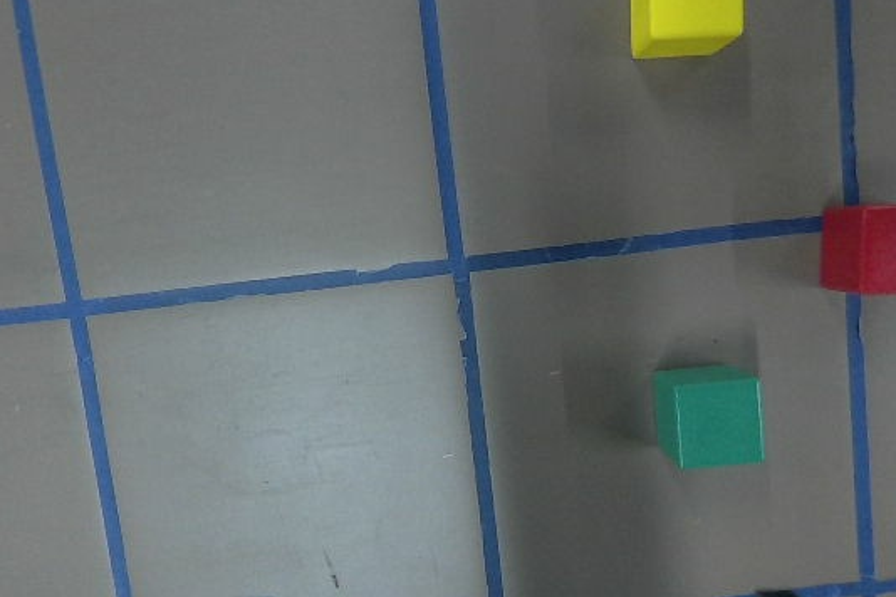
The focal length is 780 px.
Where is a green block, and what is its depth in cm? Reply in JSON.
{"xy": [708, 413], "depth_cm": 44.0}
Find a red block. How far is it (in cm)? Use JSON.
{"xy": [881, 247], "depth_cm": 42.6}
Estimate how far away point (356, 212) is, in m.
0.474
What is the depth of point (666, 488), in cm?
49.6
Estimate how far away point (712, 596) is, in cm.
50.5
